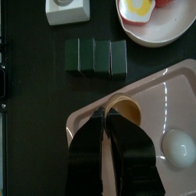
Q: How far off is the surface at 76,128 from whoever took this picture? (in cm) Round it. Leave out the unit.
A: 22
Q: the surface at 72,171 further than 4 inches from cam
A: no
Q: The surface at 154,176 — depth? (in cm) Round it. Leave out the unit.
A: 7
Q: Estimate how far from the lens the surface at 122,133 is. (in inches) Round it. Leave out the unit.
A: 3
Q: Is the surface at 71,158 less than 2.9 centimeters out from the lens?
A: no
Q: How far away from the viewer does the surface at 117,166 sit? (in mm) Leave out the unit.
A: 104
